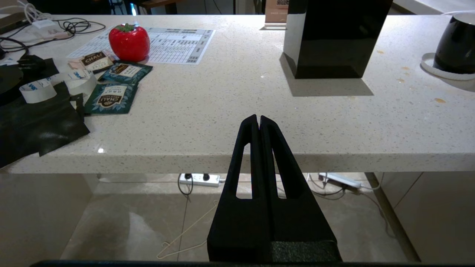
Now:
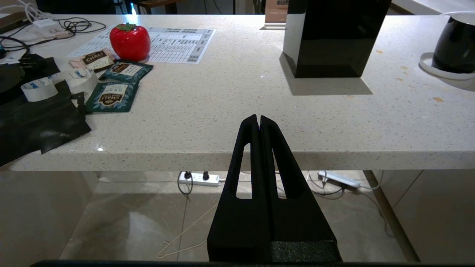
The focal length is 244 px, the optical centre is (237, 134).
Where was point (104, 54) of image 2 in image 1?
[104, 55]
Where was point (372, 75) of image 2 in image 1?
[373, 75]
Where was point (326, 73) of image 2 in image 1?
[326, 74]
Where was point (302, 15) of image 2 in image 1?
[303, 15]
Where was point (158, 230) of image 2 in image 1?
[158, 230]
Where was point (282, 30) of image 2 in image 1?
[283, 30]
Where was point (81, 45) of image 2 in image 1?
[80, 46]
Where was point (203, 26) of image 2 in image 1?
[203, 26]
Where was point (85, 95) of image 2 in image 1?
[84, 96]
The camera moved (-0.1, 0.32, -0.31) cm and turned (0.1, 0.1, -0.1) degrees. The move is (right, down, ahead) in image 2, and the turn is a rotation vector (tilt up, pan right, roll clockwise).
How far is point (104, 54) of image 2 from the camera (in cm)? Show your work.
In image 1: (104, 55)
Lens distortion: small
Without the rotation = (104, 55) rotated by (-0.1, -0.1, 0.1) degrees = (104, 55)
Disparity in y = 55 - 54 = 1 px, too small to triangulate
Depth ≈ 52.2 cm
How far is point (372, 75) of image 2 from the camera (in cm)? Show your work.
In image 1: (373, 75)
Lens distortion: small
Without the rotation = (373, 75) rotated by (-0.1, -0.1, 0.1) degrees = (372, 76)
Disparity in y = 76 - 75 = 1 px, too small to triangulate
Depth ≈ 48.7 cm
